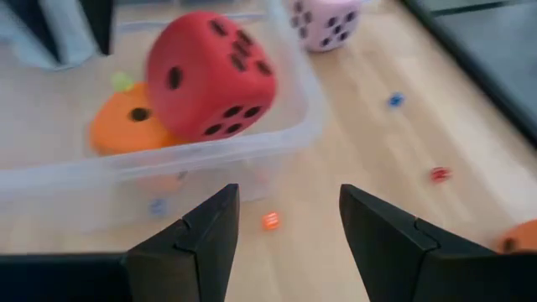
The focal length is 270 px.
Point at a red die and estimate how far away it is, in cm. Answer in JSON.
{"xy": [210, 75], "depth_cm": 19.0}
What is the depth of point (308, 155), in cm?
33.4
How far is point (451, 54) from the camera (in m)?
0.450
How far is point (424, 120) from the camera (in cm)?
37.7
